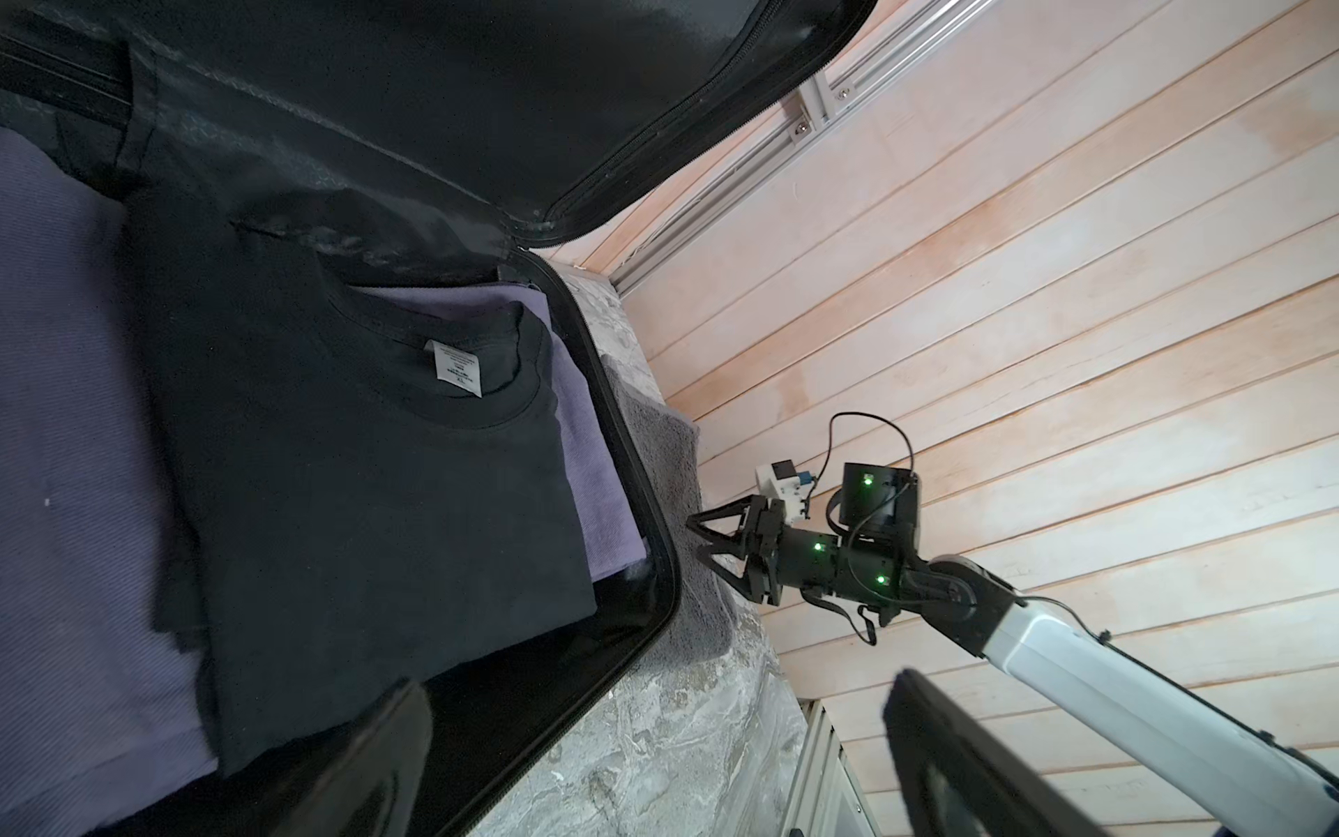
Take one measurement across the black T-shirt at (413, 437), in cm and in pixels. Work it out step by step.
Real size ≈ 21.7 cm
Edge pixels: (174, 484), (553, 411)
Size in the image = √((553 − 174)² + (484 − 411)²) = 386 px
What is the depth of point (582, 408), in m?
0.408
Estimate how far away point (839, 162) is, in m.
0.657
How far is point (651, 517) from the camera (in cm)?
41.2
